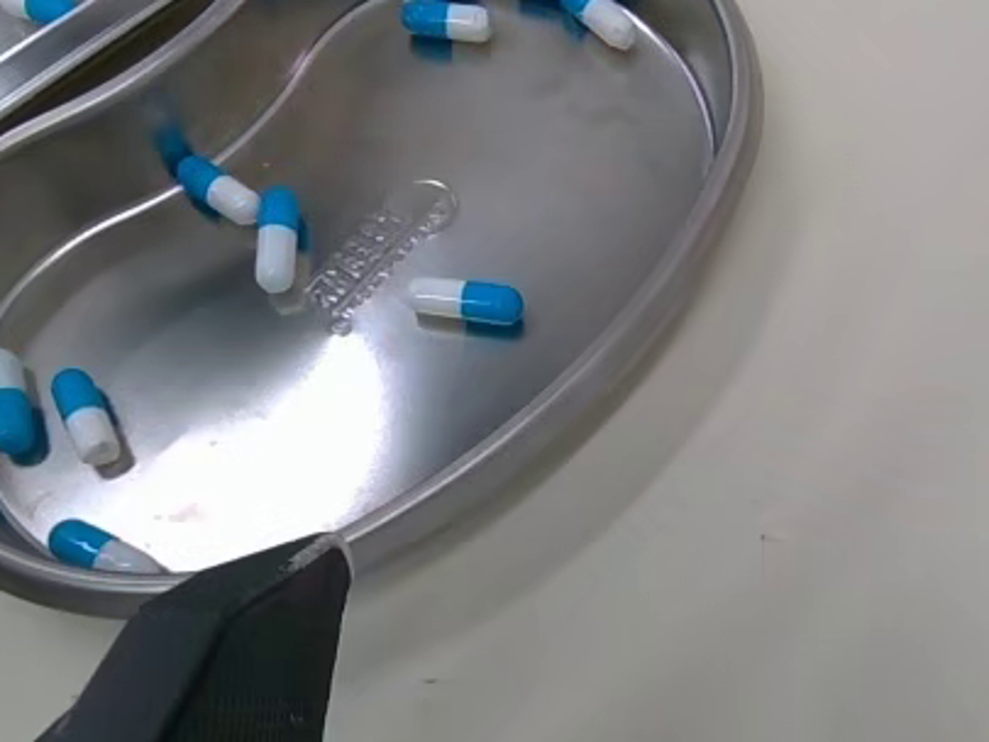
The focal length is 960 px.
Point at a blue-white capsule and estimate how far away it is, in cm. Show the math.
Pixel: (79, 545)
Endpoints: (49, 537), (149, 557)
Apparent size = √((149 − 49)² + (557 − 537)²) = 102 px
Actual size ≈ 1.7 cm
Distance from the camera = focal length × actual size ÷ apparent size = 960 × 1.7 ÷ 102 = 16.0 cm
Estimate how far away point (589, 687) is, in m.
0.157
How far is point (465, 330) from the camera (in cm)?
18.2
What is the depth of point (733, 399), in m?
0.178
